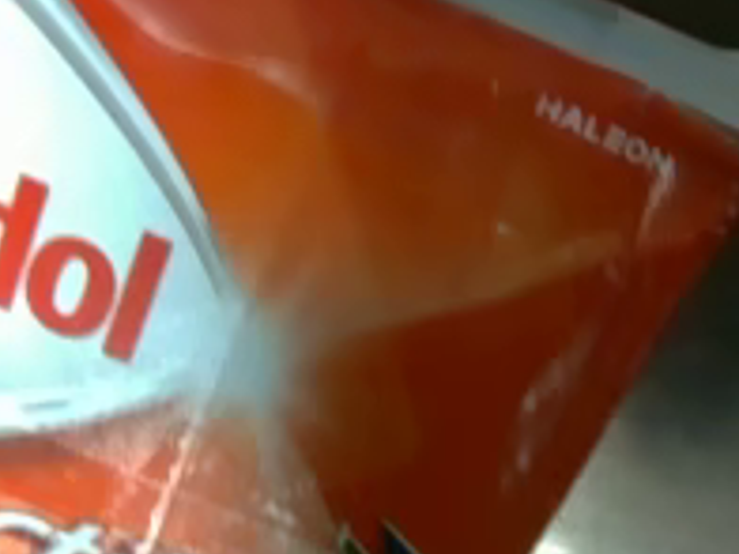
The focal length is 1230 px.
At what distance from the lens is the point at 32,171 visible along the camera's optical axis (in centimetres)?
7.9

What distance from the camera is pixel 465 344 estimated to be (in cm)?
7.6

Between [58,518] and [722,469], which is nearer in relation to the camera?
[58,518]

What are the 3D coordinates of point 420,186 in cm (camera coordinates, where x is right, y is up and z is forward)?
(0.3, 0.5, 7.4)

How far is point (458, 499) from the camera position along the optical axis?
80 millimetres

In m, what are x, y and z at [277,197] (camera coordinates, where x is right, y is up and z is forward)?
(-0.005, 0.005, 0.075)

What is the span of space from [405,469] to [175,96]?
0.03 m

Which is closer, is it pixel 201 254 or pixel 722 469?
pixel 201 254

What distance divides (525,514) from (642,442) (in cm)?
4.1

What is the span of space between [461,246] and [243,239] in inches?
0.52

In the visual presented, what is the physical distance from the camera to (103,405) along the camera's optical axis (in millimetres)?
82

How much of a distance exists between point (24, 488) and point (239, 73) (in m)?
0.03

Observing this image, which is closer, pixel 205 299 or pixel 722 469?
pixel 205 299

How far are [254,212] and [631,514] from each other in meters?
0.06

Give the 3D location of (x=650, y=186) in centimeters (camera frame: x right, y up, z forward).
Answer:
(1.7, 0.5, 7.2)

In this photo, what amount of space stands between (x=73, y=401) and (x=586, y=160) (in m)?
0.04

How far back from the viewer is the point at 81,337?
81 mm

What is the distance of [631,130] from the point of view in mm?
72

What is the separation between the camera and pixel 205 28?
2.90 inches

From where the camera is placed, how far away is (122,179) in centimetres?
7.7

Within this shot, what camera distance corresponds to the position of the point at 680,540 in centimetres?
12.0
